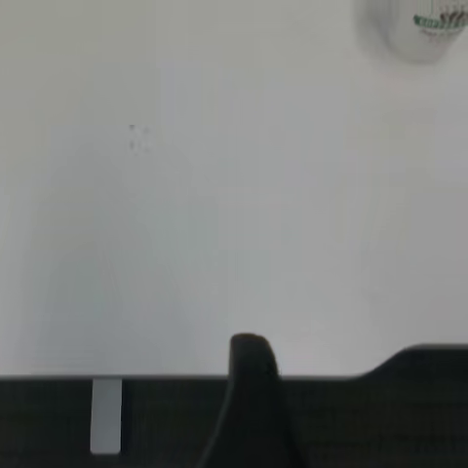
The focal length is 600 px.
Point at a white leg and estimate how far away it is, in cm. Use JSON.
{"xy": [107, 389], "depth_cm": 127.1}
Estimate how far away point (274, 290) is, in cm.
50.4
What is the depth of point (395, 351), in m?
0.48
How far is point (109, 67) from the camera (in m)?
0.59
